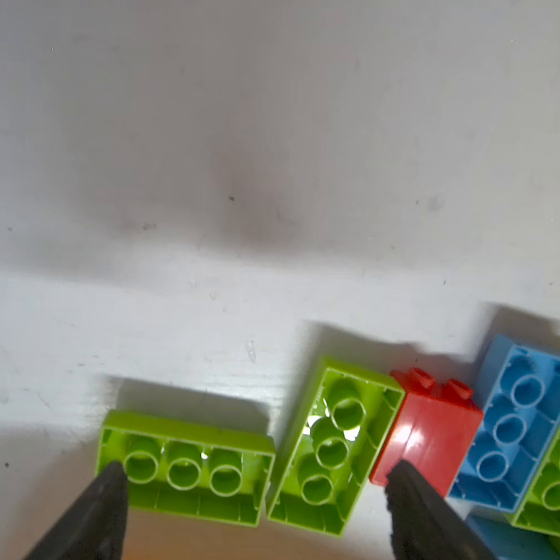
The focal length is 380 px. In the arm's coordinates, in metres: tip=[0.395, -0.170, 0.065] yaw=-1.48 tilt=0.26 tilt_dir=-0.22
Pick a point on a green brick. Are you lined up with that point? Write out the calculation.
Green brick: at (186, 469)
Spot straight below the gripper: (241, 372)
Gap right in the image ≈ -0.022 m
Gap up in the image ≈ -0.035 m
Image right, in the arm's axes = (cos(yaw), sin(yaw)) = (cos(-1.48), sin(-1.48)) = (0.091, -0.996)
Image up, in the arm's axes = (-sin(yaw), cos(yaw)) = (0.996, 0.091)
Move = gap right · image right + gap up · image up = -0.022 · (0.091, -0.996) + (-0.035) · (0.996, 0.091) = (-0.037, 0.019) m
New position = tip + move = (0.395, -0.170) + (-0.037, 0.019) = (0.358, -0.151) m
Distance to move = √((-0.037)² + 0.019²) = 0.042 m
Lined up (within 0.02 m)? 0.042 ≥ 0.02, so no
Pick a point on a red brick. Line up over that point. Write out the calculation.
Red brick: at (430, 442)
Spot straight below the gripper: (241, 372)
Gap right in the image ≈ 0.070 m
Gap up in the image ≈ -0.022 m
Image right, in the arm's axes = (cos(yaw), sin(yaw)) = (cos(-1.48), sin(-1.48)) = (0.091, -0.996)
Image up, in the arm's axes = (-sin(yaw), cos(yaw)) = (0.996, 0.091)
Move = gap right · image right + gap up · image up = 0.070 · (0.091, -0.996) + (-0.022) · (0.996, 0.091) = (-0.016, -0.072) m
New position = tip + move = (0.395, -0.170) + (-0.016, -0.072) = (0.379, -0.242) m
Distance to move = √((-0.016)² + (-0.072)²) = 0.074 m
Already lined up (within 0.02 m)? 0.074 ≥ 0.02, so no
